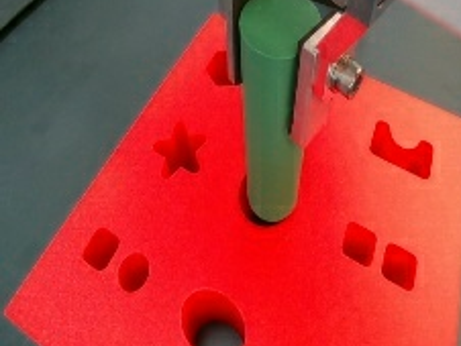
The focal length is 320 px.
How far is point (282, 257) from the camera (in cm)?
19.0
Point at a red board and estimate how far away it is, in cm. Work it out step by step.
Location: (353, 296)
Edge pixels: (92, 185), (458, 331)
Apparent size = sqrt((458 - 92)^2 + (331 - 185)^2) = 394 px
True size: about 22.9 cm
Depth = focal length * true size / apparent size = 320 * 22.9 / 394 = 18.6 cm
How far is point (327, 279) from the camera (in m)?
0.184
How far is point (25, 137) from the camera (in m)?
0.293
